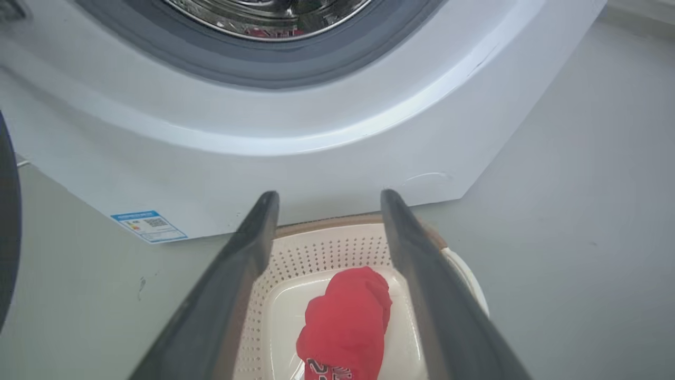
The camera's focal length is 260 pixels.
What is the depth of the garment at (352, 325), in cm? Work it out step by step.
Real size ≈ 11.3 cm
Edges: (304, 317), (386, 331)
Size in the image = √((386 - 304)² + (331 - 317)²) = 83 px
Depth = focal length × real size / size in the image = 260 × 11.3 / 83 = 35.4 cm
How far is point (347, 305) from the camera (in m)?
0.351
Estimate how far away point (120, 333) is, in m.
0.418
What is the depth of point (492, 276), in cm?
46.7
